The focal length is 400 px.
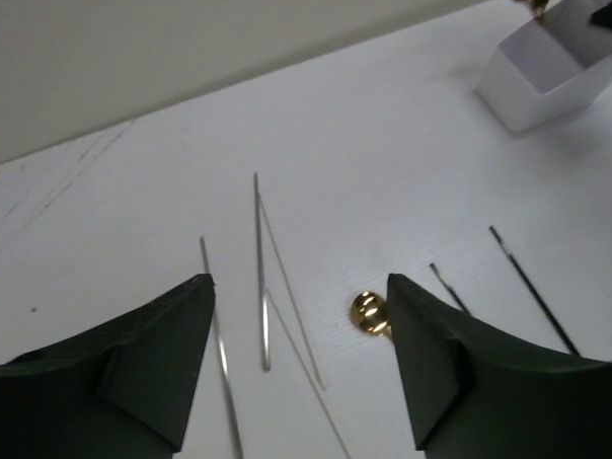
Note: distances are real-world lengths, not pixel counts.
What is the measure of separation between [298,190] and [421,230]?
15.3 centimetres

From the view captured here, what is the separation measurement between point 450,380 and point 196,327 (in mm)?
83

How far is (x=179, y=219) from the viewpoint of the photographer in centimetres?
47.0

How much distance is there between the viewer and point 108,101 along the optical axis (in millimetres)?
501

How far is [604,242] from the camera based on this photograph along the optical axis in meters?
0.451

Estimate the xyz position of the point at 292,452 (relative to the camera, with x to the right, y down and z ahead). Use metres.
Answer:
(-0.013, 0.209, 0.365)

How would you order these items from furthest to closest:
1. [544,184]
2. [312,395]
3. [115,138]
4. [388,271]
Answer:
[115,138], [544,184], [388,271], [312,395]

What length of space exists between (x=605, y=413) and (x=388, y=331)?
0.379 meters

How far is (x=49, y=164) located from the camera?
0.504 metres

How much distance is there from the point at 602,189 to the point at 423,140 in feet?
0.747

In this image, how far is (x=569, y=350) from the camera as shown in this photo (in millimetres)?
400

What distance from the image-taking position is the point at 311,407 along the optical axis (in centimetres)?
38.2

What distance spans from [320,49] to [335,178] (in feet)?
0.733

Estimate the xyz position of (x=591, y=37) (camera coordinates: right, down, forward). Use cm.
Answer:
(34.2, -22.9, 47.0)

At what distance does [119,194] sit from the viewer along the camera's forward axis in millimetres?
486

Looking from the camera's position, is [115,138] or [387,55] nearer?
[115,138]

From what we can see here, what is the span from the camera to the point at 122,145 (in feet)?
1.691

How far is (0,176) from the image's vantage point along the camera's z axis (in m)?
0.497

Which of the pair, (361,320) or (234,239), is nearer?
(361,320)

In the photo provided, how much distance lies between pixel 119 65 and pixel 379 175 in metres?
0.335

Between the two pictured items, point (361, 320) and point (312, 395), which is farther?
point (361, 320)

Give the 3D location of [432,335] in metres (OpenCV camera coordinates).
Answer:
(0.030, 0.025, 0.094)

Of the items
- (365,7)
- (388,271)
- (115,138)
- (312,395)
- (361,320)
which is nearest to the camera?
(312,395)
